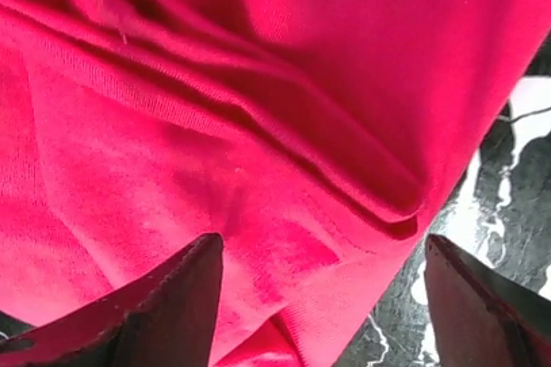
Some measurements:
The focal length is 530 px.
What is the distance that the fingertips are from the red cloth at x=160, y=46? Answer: The fingertips are 7 cm from the red cloth at x=160, y=46.
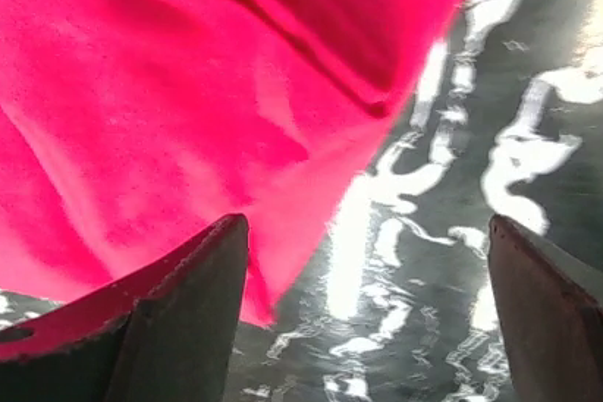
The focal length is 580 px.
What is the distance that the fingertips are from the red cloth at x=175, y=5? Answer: The fingertips are 7 cm from the red cloth at x=175, y=5.
